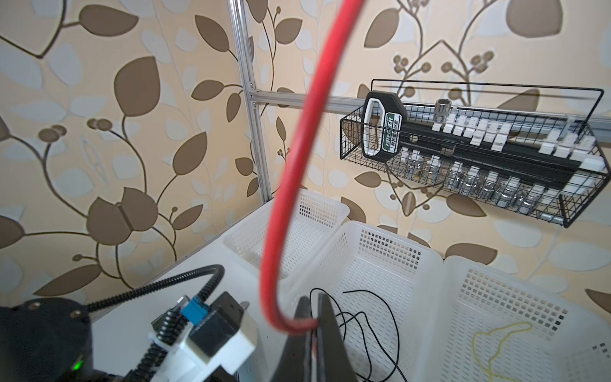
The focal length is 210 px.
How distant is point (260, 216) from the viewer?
0.712 meters

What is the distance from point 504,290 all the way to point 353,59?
23.90 inches

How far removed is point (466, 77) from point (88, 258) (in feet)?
3.164

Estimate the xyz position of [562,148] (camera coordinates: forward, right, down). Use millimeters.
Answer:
(268, 313, -44)

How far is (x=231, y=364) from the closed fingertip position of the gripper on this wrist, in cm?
12.4

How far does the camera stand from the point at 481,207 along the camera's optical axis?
1.632 ft

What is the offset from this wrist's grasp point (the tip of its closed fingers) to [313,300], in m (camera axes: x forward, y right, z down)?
(0.419, 0.002, 0.208)

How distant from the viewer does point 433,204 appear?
1.834 ft

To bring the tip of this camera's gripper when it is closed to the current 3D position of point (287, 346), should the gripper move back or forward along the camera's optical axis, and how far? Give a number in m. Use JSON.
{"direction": "back", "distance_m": 0.032}

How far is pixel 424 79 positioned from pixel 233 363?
0.552 meters

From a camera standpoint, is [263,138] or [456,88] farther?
[263,138]

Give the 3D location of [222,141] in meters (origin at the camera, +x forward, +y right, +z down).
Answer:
(0.769, -0.324, -0.148)

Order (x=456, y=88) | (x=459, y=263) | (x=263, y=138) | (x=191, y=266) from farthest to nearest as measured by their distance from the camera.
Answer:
(x=263, y=138) > (x=191, y=266) > (x=459, y=263) > (x=456, y=88)

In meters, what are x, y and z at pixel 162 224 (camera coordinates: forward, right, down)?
(0.672, -0.474, 0.115)

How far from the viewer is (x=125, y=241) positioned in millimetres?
603

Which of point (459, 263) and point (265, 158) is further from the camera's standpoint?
point (265, 158)

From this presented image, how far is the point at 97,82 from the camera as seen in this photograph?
0.482m

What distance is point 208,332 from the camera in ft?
0.540

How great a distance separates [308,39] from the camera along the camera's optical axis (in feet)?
1.947

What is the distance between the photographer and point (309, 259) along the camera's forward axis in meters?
0.531

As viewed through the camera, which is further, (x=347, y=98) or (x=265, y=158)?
(x=265, y=158)

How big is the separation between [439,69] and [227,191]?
753mm

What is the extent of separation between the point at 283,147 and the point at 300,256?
1.247ft

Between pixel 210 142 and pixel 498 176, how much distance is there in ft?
2.494

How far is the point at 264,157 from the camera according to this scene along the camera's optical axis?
0.901m

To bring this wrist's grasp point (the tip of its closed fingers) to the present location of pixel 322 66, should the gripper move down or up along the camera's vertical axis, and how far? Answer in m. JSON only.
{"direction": "up", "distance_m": 0.075}

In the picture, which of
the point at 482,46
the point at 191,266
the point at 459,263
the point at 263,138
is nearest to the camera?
the point at 482,46
